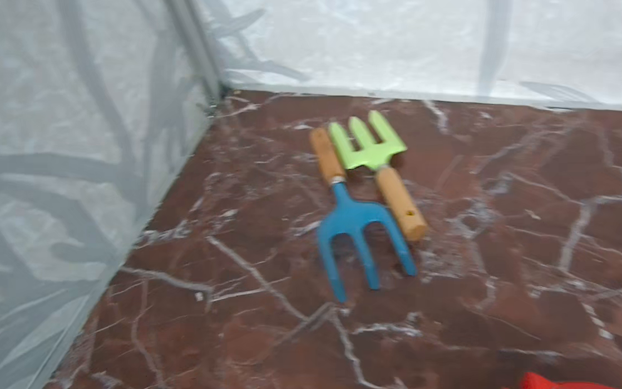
Q1. Which is closest to the camera between point x=318, y=336 and point x=473, y=48?
A1. point x=318, y=336

Q2. Which is closest to the camera between point x=285, y=28 and point x=526, y=255?
A2. point x=526, y=255

Q3. Which is closest to the camera between point x=370, y=286 and point x=117, y=198?
A3. point x=370, y=286

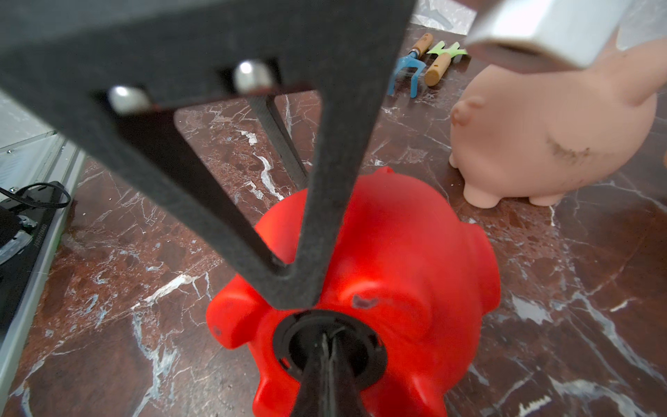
Q4. Which is closest to the camera between point x=124, y=177 and point x=523, y=83?
A4. point x=124, y=177

Q5. Which is closest to the camera between point x=370, y=239 and point x=549, y=159?
A5. point x=370, y=239

Q6. Which is closest to the camera between point x=601, y=259 and point x=372, y=262?
A6. point x=372, y=262

